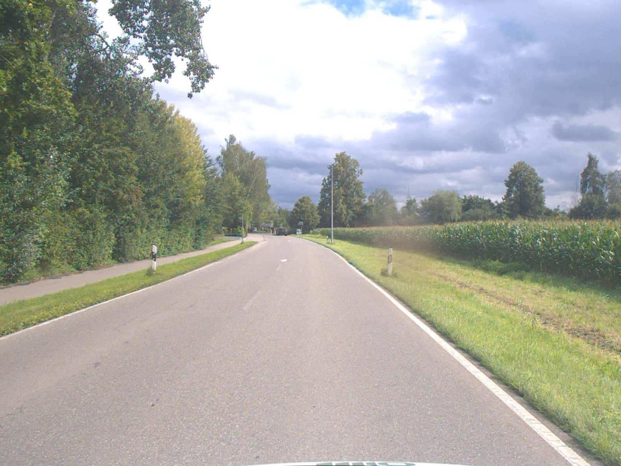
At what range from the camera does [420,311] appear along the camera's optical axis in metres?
11.8

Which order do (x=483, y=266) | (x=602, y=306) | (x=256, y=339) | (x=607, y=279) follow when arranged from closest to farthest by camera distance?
(x=256, y=339)
(x=602, y=306)
(x=607, y=279)
(x=483, y=266)

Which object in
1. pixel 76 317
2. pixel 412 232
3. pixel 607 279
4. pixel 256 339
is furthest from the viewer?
pixel 412 232

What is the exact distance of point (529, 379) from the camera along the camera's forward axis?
6.11 meters

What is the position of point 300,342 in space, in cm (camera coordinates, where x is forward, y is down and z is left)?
(847, 141, 13)

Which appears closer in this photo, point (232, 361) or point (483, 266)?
point (232, 361)

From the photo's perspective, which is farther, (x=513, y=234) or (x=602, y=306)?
(x=513, y=234)

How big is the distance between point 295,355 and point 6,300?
37.7 ft

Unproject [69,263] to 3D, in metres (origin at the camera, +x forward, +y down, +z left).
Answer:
(26.98, 1.23, 10.21)

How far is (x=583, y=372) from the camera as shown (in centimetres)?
713

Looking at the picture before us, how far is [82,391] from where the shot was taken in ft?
19.9

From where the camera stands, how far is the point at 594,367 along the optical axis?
7.41 metres

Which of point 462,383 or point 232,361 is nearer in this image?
point 462,383

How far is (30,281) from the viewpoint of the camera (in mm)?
21941

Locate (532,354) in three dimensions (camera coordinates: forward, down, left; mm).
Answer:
(7734, 1449, -2767)

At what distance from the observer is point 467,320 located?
33.3ft

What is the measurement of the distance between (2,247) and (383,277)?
11.8 metres

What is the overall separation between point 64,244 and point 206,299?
12951 millimetres

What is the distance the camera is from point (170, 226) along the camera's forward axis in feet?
141

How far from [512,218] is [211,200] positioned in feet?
110

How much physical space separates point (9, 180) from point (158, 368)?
1457 cm

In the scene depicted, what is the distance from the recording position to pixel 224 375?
6.61 metres

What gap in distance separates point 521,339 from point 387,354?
243cm
